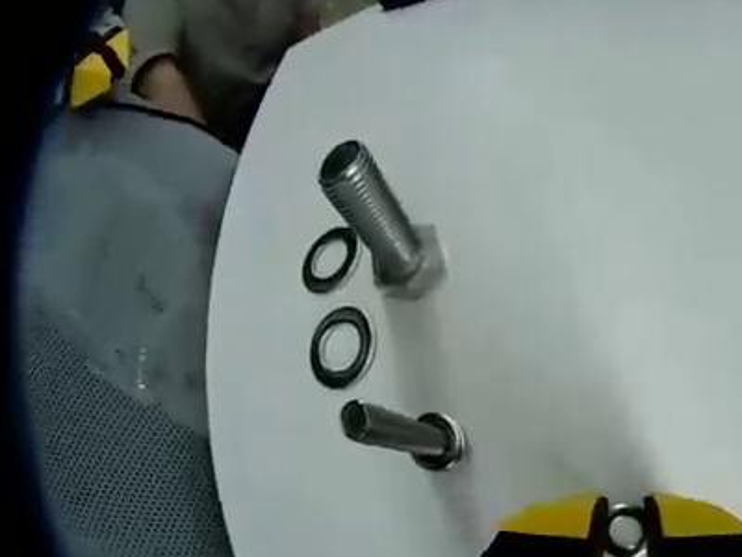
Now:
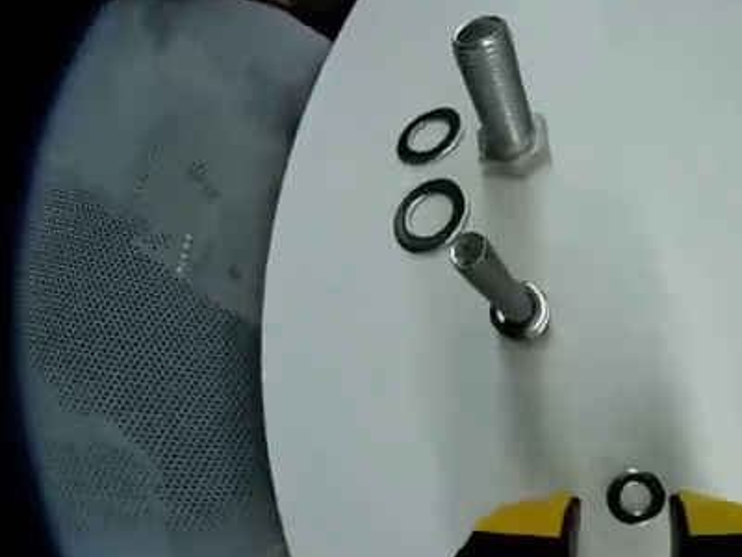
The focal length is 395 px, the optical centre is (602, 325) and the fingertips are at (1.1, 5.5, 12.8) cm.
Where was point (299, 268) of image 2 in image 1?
[233, 409]
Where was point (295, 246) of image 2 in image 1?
[226, 386]
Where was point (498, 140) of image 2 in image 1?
[388, 262]
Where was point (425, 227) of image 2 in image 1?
[338, 360]
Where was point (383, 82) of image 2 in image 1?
[284, 200]
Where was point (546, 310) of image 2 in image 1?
[460, 435]
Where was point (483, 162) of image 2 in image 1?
[379, 286]
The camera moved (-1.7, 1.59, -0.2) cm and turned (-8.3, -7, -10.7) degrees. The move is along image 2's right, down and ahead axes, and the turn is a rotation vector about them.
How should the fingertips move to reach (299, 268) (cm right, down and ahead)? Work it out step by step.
Same point in image 1: (233, 409)
Lens distortion: too large to triangulate
Depth by eye ≈ 15.1 cm
Right of the camera ≈ -15.0 cm
Down from the camera ≈ -2.8 cm
Offset = (right, down, depth) − fingertips = (-15.0, -2.8, 15.1) − (1.1, 5.5, 12.8) = (-16.1, -8.3, 2.3) cm
Between the fingers? no
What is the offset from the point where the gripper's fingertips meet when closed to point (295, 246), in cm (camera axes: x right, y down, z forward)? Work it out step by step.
Same point in image 1: (226, 386)
Lens distortion: too large to triangulate
Depth by eye ≈ 15.5 cm
Right of the camera ≈ -15.9 cm
Down from the camera ≈ -4.1 cm
Offset = (right, down, depth) − fingertips = (-15.9, -4.1, 15.5) − (1.1, 5.5, 12.8) = (-17.0, -9.6, 2.7) cm
Between the fingers? no
